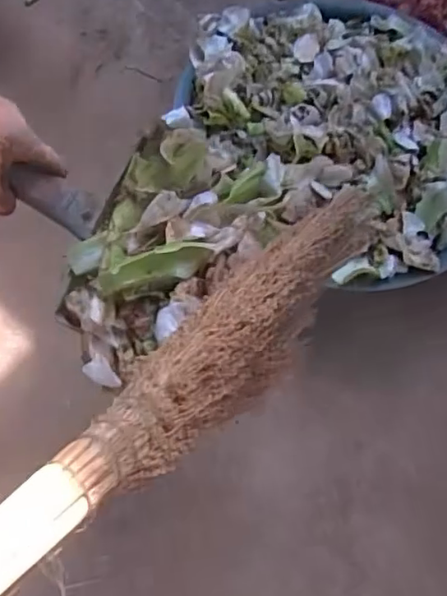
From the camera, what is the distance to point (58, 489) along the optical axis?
0.361 m

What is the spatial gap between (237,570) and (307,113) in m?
0.670

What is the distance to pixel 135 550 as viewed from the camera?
86.6cm

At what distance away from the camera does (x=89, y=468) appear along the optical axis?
37.5 cm

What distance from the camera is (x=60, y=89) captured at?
1138 millimetres

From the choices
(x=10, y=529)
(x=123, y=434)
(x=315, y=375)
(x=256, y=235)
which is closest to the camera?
(x=10, y=529)

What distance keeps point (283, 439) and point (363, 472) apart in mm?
127

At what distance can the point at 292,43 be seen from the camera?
0.908 m

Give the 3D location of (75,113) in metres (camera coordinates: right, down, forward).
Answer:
(-0.303, -0.376, 1.159)

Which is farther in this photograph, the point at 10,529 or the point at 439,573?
the point at 439,573

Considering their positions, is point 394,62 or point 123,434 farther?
point 394,62

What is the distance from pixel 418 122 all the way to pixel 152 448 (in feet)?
2.278

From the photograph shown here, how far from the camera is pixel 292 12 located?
974 millimetres

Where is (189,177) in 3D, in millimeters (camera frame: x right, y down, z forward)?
(-32, -111, 531)

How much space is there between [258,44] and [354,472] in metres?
0.689

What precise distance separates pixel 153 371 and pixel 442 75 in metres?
0.762

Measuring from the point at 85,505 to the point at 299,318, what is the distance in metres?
0.267

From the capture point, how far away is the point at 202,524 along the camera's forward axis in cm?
88.2

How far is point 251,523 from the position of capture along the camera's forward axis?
0.889m

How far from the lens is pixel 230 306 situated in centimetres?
44.6

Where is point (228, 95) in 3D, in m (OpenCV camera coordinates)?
(0.006, -0.302, 0.860)

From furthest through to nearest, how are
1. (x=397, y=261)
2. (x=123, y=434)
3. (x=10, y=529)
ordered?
(x=397, y=261), (x=123, y=434), (x=10, y=529)
